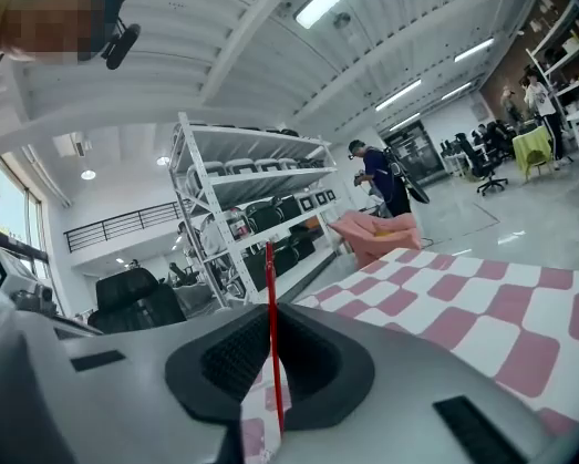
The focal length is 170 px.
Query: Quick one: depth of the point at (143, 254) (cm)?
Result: 526.3 cm
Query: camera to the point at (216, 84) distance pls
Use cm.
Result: 135.5 cm
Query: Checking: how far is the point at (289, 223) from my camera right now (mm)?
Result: 1307 mm
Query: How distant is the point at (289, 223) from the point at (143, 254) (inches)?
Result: 279.5 in
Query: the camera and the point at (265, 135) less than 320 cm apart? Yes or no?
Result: yes
